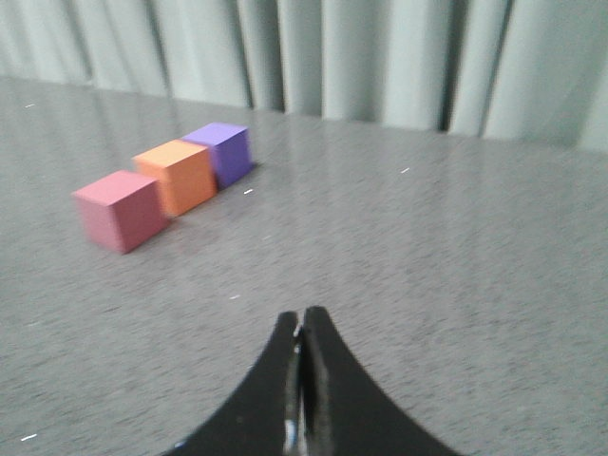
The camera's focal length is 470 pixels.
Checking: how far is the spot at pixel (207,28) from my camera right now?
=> Around 833 millimeters.
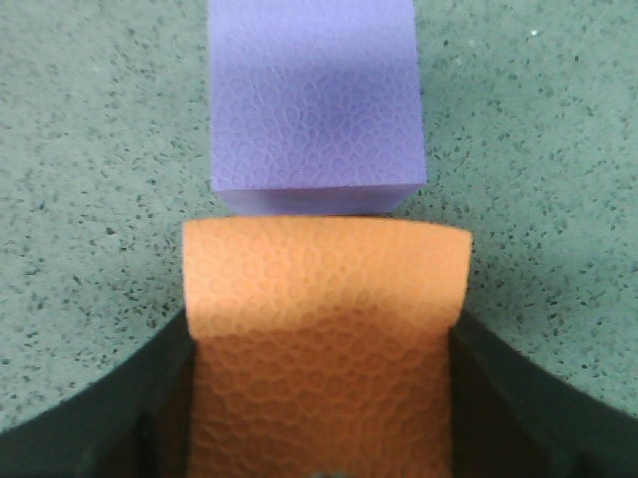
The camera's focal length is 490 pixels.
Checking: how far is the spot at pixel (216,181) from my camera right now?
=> Around 135 millimeters.
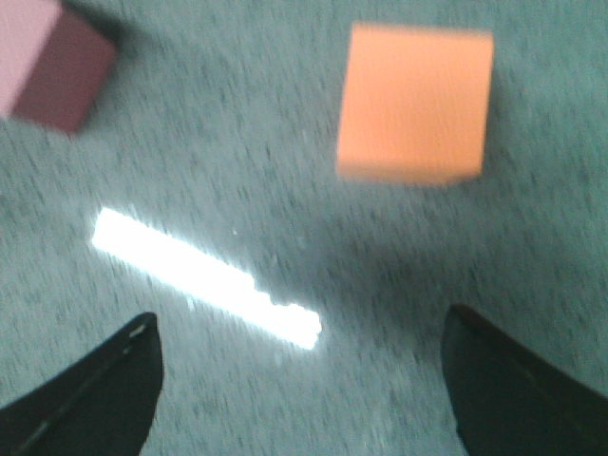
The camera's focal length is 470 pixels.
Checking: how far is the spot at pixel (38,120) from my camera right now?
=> Around 237 millimeters.
